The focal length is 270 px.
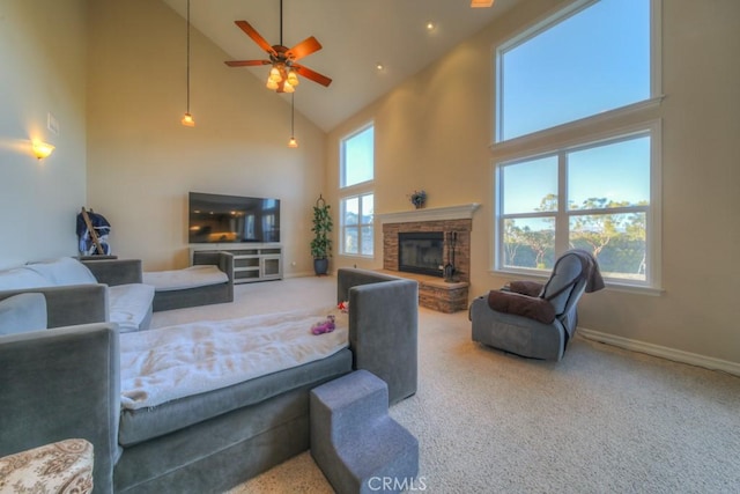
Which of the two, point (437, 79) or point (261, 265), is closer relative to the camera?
point (437, 79)

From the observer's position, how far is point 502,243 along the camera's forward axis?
3.91 metres

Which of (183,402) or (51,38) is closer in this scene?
(183,402)

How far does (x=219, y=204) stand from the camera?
19.5 feet

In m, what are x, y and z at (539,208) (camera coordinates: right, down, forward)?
(2.18, -0.49, 3.53)

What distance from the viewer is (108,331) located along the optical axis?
1017 millimetres

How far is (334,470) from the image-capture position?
4.02 ft

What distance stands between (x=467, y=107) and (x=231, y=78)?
17.1ft

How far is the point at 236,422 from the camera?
1.27 m

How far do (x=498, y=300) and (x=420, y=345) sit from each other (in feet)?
2.97

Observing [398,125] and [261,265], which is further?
[261,265]

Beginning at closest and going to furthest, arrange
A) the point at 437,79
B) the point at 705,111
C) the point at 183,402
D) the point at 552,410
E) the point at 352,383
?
the point at 183,402 < the point at 352,383 < the point at 552,410 < the point at 705,111 < the point at 437,79

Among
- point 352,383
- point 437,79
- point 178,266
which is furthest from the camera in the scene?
point 178,266

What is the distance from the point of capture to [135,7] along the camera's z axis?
5129 mm

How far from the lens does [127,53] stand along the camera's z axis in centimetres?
511

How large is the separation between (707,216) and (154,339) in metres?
4.42

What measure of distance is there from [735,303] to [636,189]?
3.99 feet

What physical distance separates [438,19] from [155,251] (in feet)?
21.1

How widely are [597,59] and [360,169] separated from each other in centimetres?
457

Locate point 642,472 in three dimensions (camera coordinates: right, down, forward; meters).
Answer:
(1.35, 1.11, 1.35)

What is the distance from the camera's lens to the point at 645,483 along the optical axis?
130 centimetres

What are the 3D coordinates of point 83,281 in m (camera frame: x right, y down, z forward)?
(-3.01, 0.37, 2.88)

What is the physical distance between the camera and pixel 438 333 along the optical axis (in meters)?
3.17
